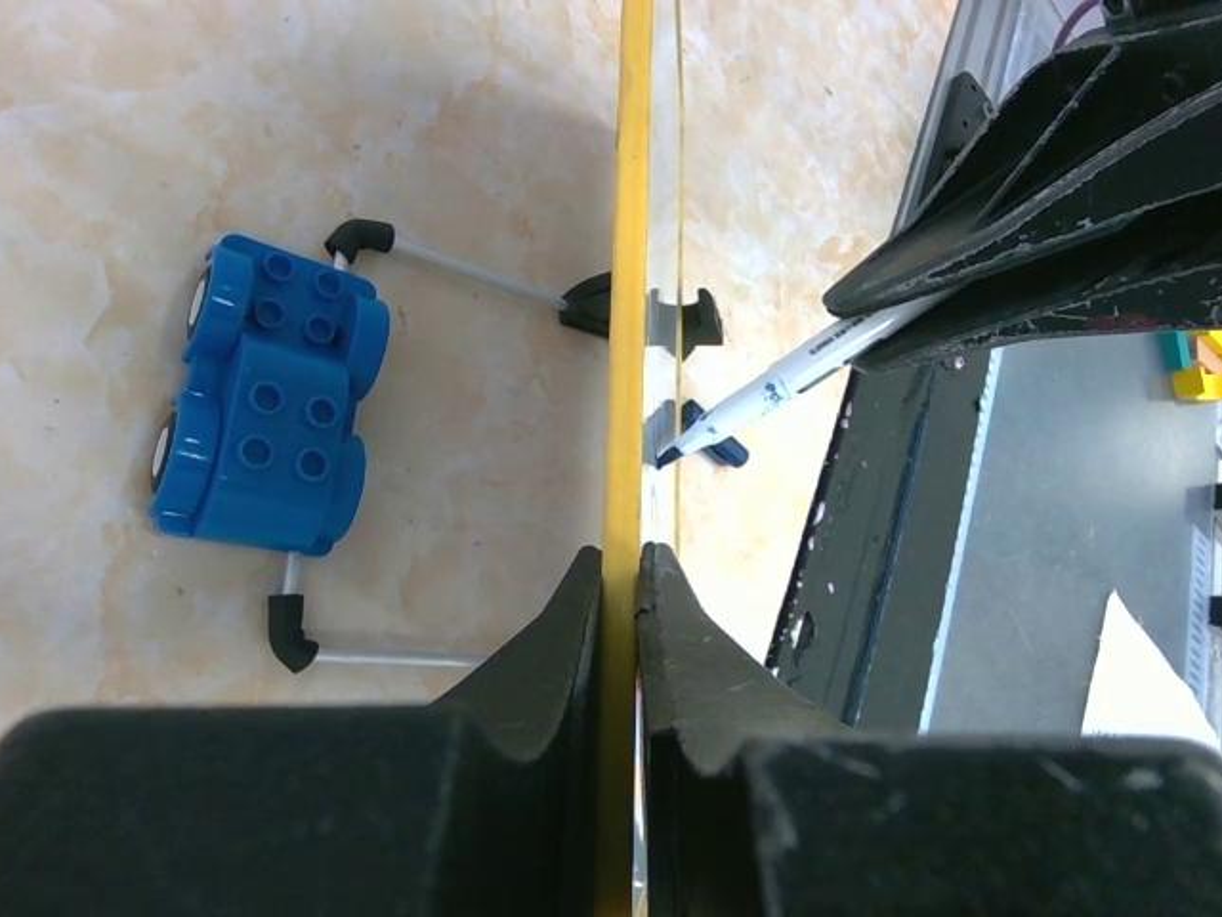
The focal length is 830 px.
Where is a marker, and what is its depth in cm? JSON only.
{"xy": [814, 362], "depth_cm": 19.6}
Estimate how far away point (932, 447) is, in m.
0.510
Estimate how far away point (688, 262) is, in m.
0.407
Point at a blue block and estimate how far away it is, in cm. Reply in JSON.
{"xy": [256, 449], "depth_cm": 23.4}
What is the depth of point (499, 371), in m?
0.330
